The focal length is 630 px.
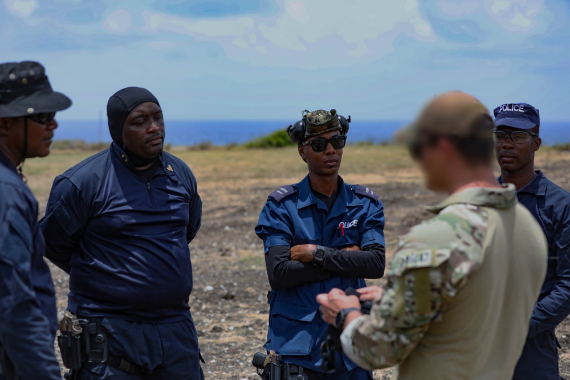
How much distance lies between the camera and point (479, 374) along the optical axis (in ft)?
7.60

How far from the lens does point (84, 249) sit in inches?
151

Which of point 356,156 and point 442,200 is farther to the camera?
point 356,156

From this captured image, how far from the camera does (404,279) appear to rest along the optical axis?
218 centimetres

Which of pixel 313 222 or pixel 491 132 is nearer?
pixel 491 132

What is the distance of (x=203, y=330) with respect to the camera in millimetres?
7699

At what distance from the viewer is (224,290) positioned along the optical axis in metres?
9.32

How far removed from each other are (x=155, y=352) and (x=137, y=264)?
0.55m

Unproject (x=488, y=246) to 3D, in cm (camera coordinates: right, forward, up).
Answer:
(70, 217, -19)

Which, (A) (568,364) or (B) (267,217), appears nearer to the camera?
(B) (267,217)

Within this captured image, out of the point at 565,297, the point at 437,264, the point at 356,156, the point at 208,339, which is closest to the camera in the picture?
the point at 437,264

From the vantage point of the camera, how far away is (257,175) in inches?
878

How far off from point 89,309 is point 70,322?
0.13 metres

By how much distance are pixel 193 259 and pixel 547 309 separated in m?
8.29

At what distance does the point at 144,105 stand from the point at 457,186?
7.69 ft

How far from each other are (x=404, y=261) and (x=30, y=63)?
6.41 feet

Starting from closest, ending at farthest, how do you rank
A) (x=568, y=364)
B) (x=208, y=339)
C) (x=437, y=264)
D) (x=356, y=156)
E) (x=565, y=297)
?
(x=437, y=264), (x=565, y=297), (x=568, y=364), (x=208, y=339), (x=356, y=156)

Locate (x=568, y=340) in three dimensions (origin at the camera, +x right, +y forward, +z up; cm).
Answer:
(305, 681, -162)

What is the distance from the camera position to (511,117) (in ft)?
13.1

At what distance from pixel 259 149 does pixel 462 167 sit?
116ft

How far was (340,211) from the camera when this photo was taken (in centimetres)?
405

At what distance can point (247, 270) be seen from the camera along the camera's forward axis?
10383mm

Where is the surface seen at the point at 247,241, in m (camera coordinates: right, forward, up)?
(-0.75, 12.55, -1.02)
